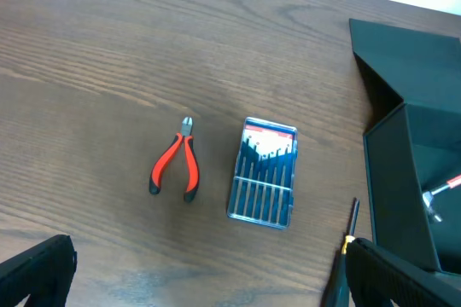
Prompt: Suppose the gripper picks items starting from the bottom of the frame and working up. Which of the pliers at (183, 136) or the black-handled screwdriver at (337, 291) does it pick first?
Response: The black-handled screwdriver.

Prompt: Poking the black-handled screwdriver at (337, 291) so it moves toward the image's vertical centre line: left or right side?
Response: Right.

Prompt: Suppose the black-handled screwdriver at (337, 291) is centered in the frame; which way should the camera turn to center the pliers at (183, 136) instead, left or right?
Response: Left.

